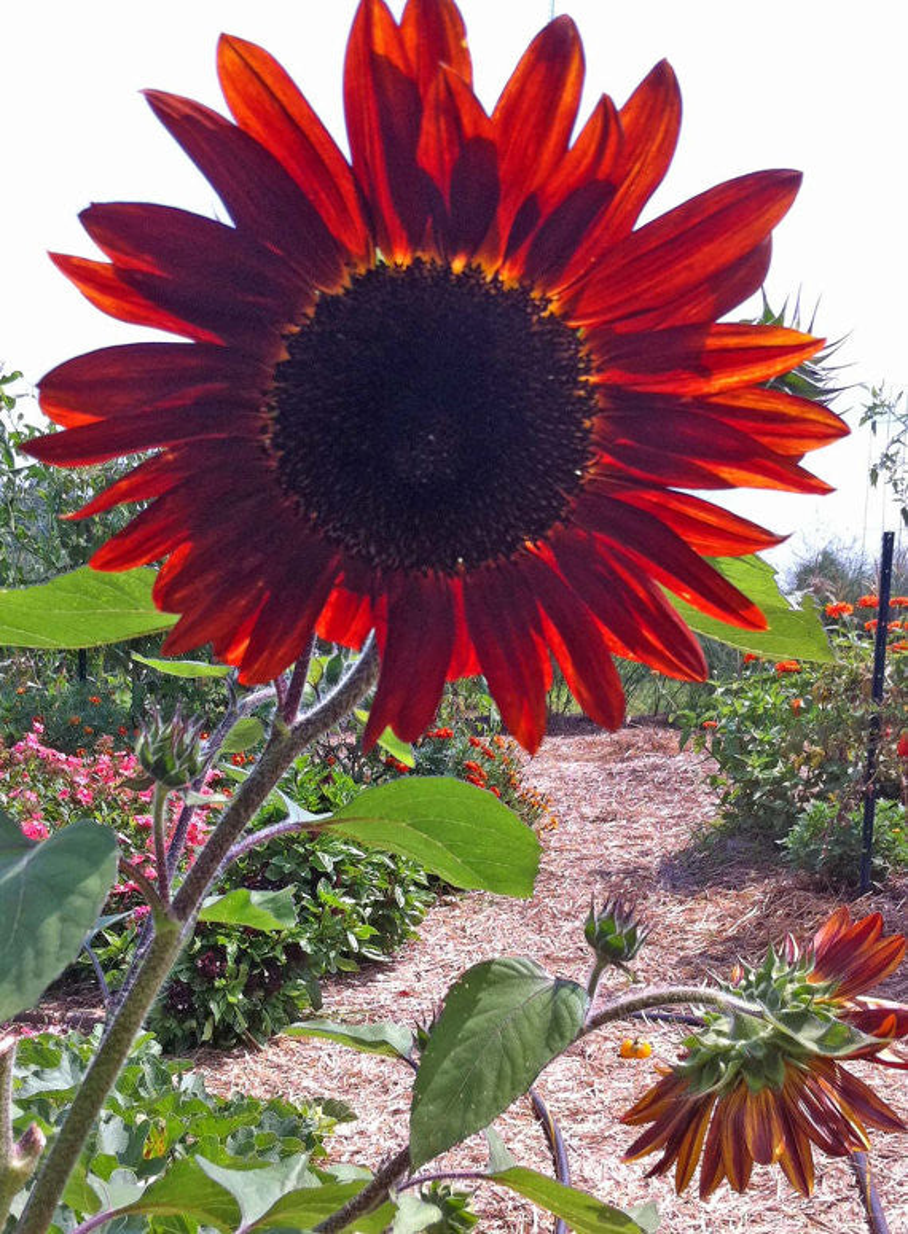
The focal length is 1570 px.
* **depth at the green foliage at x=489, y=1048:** 0.37 meters
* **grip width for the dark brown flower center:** 0.07 meters
